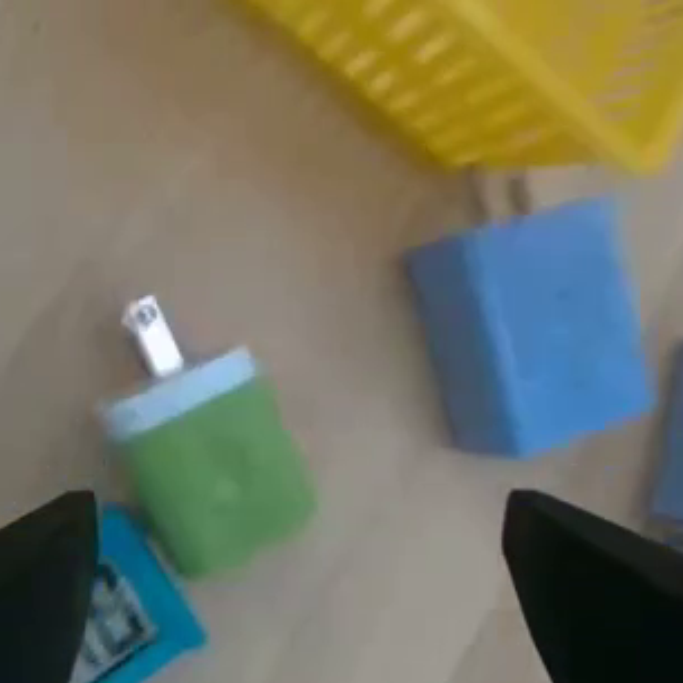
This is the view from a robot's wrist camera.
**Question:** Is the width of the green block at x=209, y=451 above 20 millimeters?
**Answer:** yes

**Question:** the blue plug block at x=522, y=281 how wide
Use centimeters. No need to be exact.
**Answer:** 5 centimeters

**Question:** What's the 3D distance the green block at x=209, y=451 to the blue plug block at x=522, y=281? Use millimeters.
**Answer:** 84 millimeters

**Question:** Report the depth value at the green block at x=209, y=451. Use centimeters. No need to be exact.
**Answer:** 15 centimeters

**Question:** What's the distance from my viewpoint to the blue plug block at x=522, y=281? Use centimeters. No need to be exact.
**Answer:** 17 centimeters

